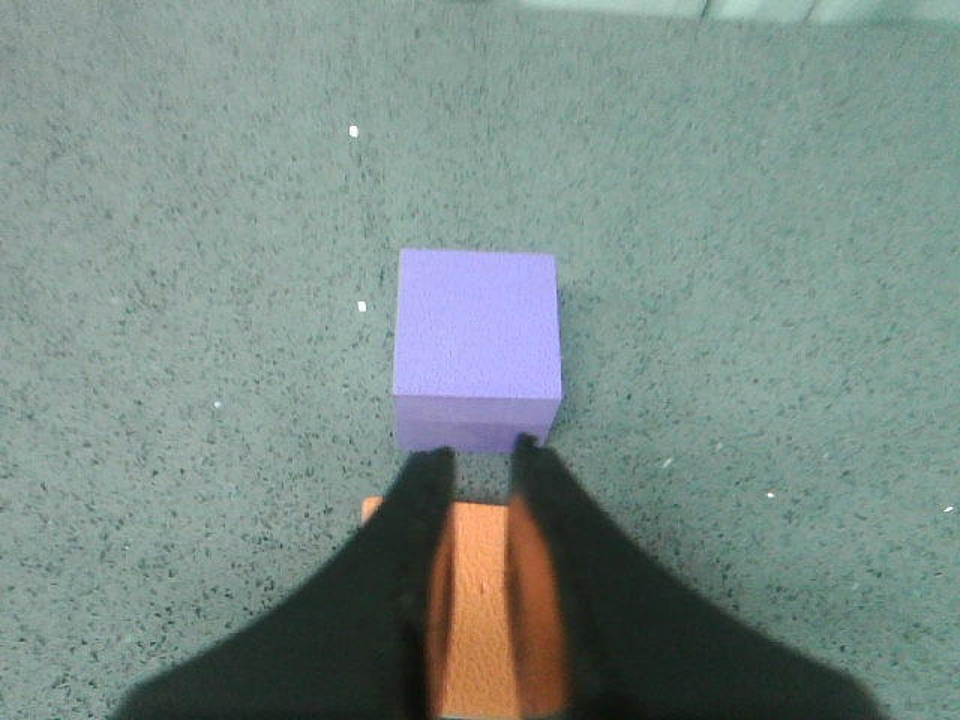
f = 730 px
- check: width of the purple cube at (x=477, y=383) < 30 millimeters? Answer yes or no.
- No
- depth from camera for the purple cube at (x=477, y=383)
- Its depth is about 260 millimeters.
